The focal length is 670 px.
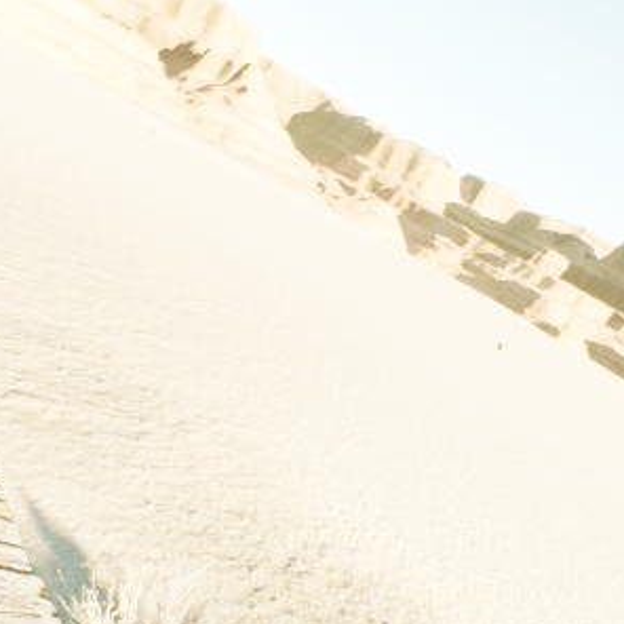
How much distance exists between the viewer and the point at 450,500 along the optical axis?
49.2 ft

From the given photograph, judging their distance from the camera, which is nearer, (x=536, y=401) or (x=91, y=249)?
(x=91, y=249)

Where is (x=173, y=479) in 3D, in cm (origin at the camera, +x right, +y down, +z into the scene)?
(-202, 258, 1036)

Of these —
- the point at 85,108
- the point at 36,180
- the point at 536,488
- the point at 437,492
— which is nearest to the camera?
the point at 437,492

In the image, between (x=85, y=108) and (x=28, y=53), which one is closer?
(x=85, y=108)

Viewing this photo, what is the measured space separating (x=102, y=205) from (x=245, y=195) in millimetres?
34105

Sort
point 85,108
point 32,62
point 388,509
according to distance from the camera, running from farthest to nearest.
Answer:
point 32,62
point 85,108
point 388,509

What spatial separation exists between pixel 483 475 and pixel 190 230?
17975mm

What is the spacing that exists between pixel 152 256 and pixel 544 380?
32.0 m

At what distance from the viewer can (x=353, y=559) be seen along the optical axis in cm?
1051

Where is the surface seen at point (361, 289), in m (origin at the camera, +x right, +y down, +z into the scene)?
(3.25, -1.17, 41.10)

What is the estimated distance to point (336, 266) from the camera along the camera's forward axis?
4546 cm

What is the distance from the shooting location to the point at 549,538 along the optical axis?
15.8 meters

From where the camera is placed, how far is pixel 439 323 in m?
45.3

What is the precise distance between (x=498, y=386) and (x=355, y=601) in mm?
25415

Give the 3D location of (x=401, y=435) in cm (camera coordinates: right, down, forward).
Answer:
(250, 339, 1785)

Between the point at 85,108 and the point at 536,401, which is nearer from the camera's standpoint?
the point at 536,401

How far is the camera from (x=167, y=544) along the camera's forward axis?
8760 mm

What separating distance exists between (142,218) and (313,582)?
21.0 m

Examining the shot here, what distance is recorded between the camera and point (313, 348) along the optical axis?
71.9 feet

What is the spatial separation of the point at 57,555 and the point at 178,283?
14.1m

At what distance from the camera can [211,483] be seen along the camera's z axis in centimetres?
1076

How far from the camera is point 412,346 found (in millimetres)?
31462
